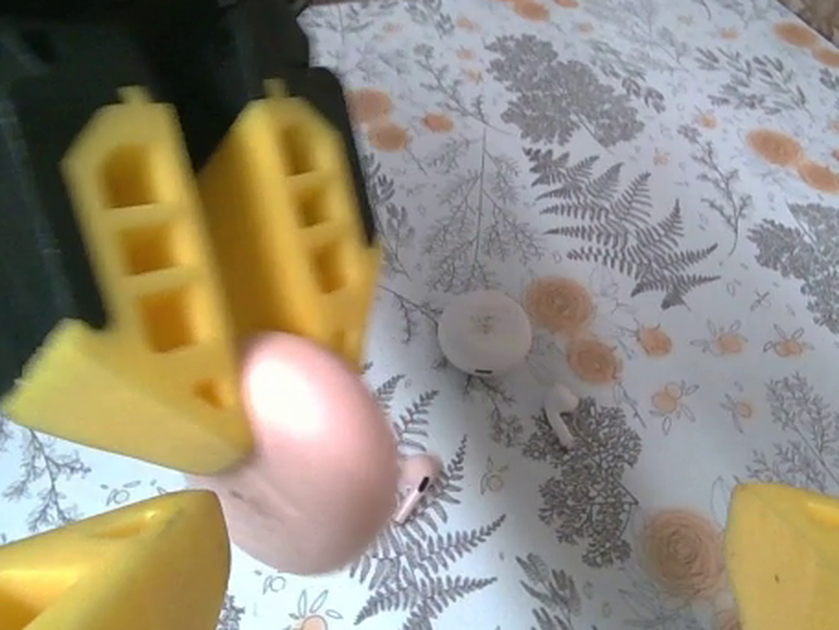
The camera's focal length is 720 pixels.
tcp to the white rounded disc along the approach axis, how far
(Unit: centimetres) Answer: Around 25.1 centimetres to go.
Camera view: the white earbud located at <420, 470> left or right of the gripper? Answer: Left, as far as I can tell.
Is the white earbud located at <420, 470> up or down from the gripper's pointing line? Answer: Move the gripper down.
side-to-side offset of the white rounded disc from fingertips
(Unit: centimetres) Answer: 1.0 centimetres right, approximately.
